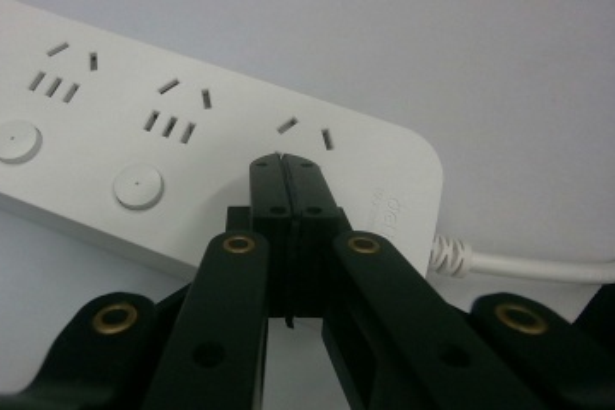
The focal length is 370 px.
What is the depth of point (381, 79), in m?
0.168
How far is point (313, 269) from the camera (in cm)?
8.0
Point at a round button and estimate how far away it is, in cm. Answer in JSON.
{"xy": [137, 183], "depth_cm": 11.3}
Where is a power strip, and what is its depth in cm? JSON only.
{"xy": [96, 132], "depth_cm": 12.0}
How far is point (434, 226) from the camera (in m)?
0.111
